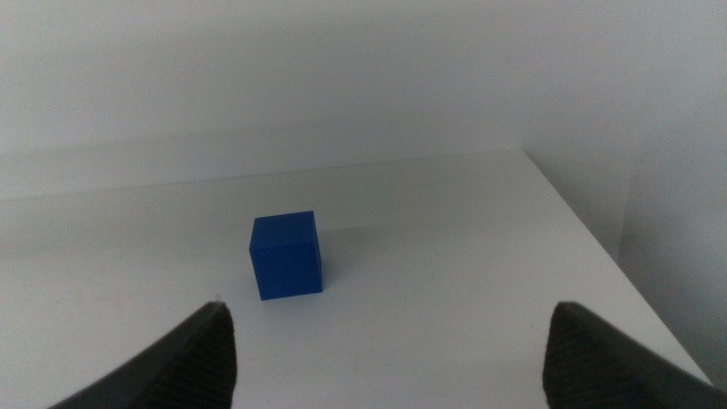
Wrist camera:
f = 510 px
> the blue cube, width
About 5.2 cm
